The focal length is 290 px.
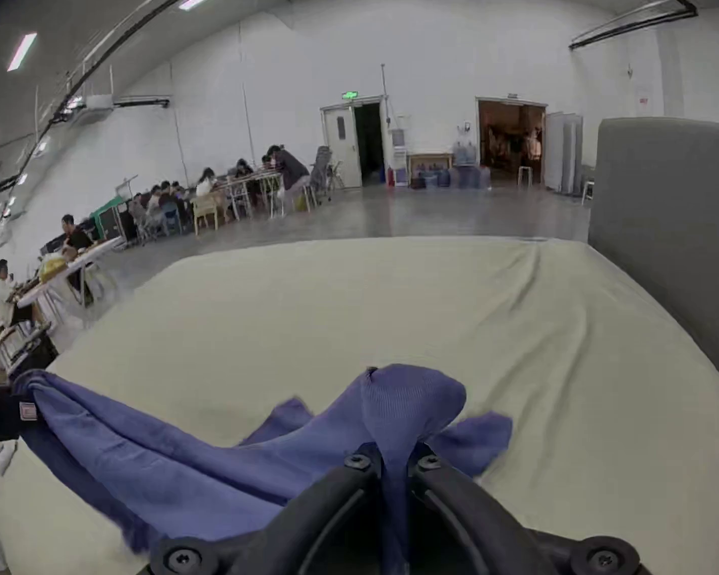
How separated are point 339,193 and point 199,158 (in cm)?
438.6

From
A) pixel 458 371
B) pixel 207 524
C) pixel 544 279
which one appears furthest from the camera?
pixel 544 279

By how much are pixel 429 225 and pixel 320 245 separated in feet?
7.934

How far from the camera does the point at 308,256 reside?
103.7 centimetres

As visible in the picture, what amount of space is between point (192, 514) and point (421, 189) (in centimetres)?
615.4

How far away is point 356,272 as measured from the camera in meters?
0.840

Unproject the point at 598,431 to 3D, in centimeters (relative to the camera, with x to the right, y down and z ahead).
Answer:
(32.3, 18.9, 26.0)

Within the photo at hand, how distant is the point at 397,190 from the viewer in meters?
5.772

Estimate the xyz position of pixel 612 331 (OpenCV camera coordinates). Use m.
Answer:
(0.517, 0.076, 0.428)

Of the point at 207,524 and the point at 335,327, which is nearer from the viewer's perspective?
the point at 207,524

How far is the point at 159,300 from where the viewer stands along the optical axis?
0.923 metres

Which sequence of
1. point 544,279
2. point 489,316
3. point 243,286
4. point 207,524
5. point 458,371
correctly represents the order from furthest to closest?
point 243,286, point 544,279, point 489,316, point 458,371, point 207,524

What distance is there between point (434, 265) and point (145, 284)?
129.3 centimetres

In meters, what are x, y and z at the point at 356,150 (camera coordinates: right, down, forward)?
(-0.137, -3.223, 6.303)

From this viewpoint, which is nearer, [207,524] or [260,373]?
[207,524]

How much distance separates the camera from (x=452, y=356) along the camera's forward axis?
45.9cm

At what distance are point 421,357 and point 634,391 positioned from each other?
380mm

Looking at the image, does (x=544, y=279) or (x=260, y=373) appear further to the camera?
(x=544, y=279)

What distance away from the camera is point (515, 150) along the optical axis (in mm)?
5934

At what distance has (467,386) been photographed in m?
0.392

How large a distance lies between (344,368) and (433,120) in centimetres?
659.6

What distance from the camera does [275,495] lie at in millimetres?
241

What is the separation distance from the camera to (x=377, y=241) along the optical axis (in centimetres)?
107.3
